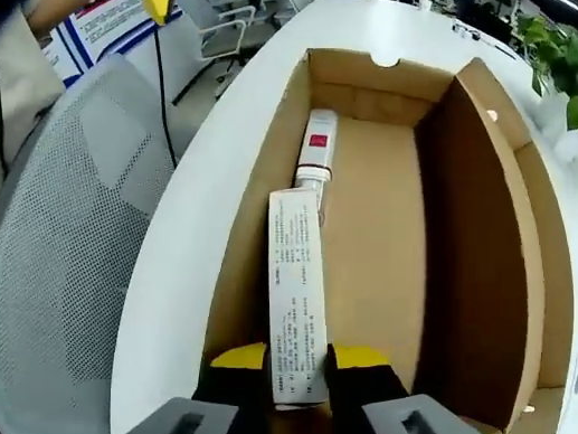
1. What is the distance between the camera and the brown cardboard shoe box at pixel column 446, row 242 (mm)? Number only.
169
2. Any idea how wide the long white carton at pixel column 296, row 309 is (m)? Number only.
0.026
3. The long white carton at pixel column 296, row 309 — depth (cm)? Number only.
11.2
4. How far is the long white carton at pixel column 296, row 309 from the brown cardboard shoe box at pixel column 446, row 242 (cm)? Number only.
14.0
